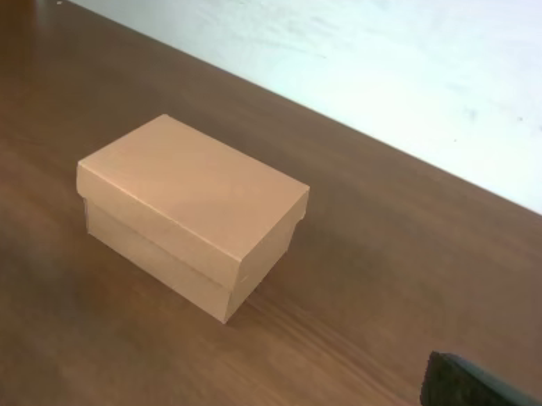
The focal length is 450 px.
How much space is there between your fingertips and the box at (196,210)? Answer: 0.328 metres
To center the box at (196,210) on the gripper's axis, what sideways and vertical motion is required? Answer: left: 0.017 metres, down: 0.105 metres
